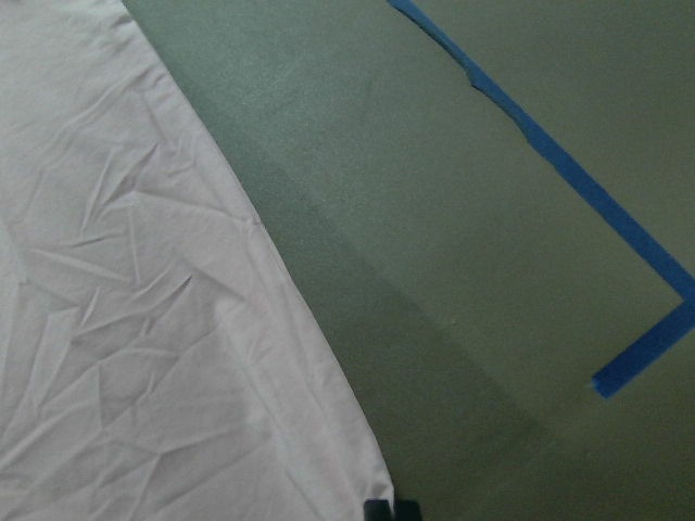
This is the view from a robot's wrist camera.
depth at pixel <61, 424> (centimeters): 21.6
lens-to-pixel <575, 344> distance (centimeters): 20.7
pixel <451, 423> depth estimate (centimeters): 20.2
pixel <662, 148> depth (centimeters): 23.1
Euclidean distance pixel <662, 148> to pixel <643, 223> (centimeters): 4.0
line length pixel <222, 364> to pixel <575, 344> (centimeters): 14.9
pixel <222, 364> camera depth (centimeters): 21.7
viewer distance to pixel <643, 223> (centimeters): 22.1
